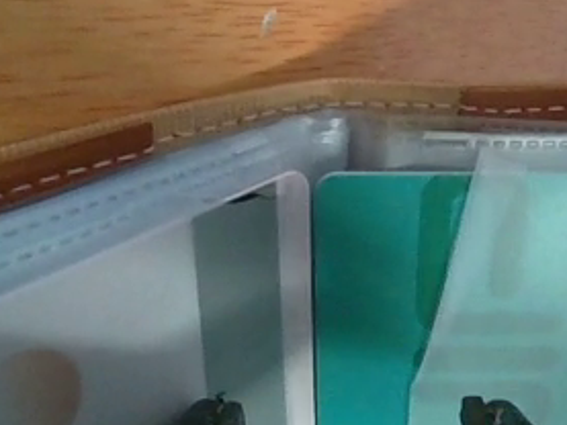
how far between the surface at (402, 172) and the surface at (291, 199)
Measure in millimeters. 14
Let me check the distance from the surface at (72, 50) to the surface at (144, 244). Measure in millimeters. 21
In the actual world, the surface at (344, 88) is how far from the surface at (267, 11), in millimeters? 17
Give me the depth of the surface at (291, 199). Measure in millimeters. 97
